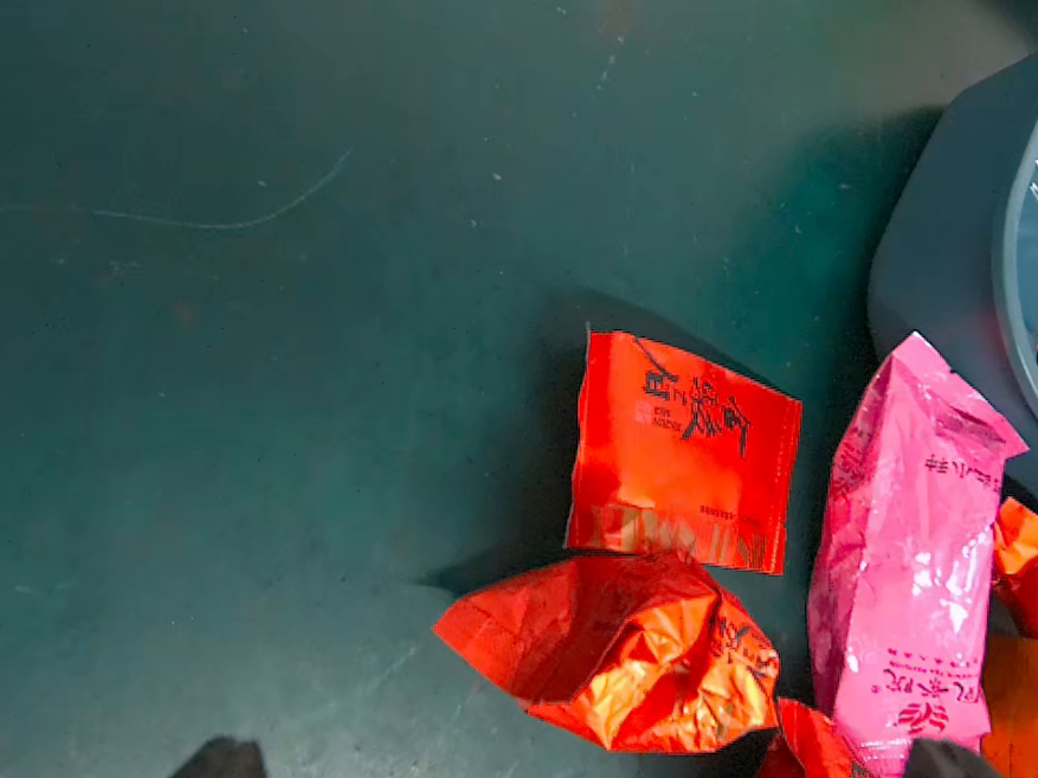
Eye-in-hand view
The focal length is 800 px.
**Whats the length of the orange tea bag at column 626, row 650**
around 3.0 inches

